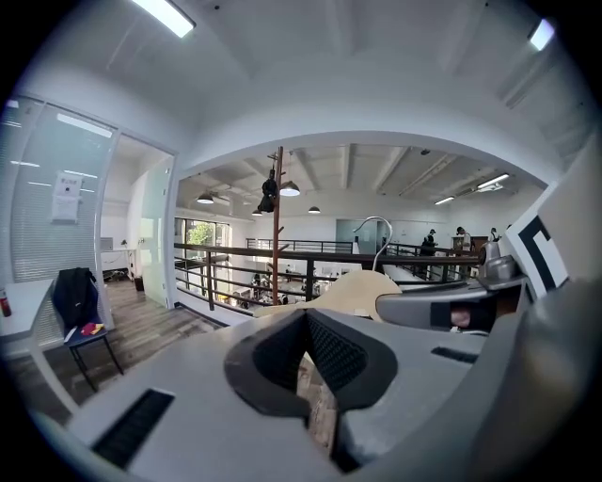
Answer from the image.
- Depth reading at the spot at pixel (267, 227)? In metres, please.
- Looking through the camera, the spot at pixel (267, 227) is about 7.05 m away.
- What distance is the spot at pixel (216, 319) from the camera at? In metres, please.
- From where the picture was taken, the spot at pixel (216, 319) is about 1.51 m away.
- Kindly provide the distance between the spot at pixel (194, 302) and the spot at pixel (216, 319). In metres, please.
- The distance separating the spot at pixel (194, 302) and the spot at pixel (216, 319) is roughly 0.64 m.
- camera distance: the spot at pixel (341, 194) less than the spot at pixel (257, 152)? Write 1 for yes and 0 for no.
- 0
- Looking at this photo, what's the depth of the spot at pixel (300, 172)? In metres, please.
- The range from the camera to the spot at pixel (300, 172) is 4.83 m.
- Let me know whether the spot at pixel (257, 176) is farther from the camera than 10 m. Write 1 for yes and 0 for no.
- 0
- Judge whether the spot at pixel (194, 302) lies more than 3 m away from the camera. Write 1 for yes and 0 for no.
- 0
